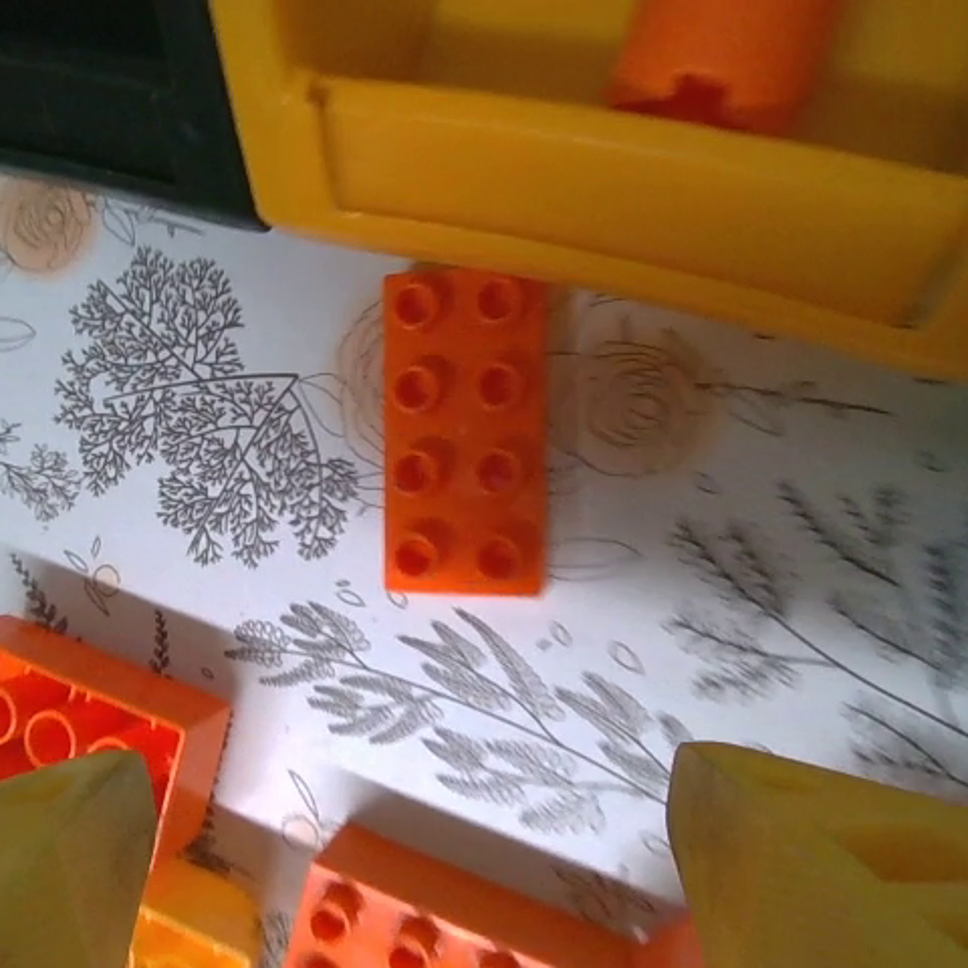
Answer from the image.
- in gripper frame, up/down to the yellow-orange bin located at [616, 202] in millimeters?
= 60 up
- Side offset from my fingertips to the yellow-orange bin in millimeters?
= 30 to the right
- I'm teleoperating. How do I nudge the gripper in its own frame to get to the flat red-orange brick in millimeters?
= 12 to the right, then 17 up, then 72 forward
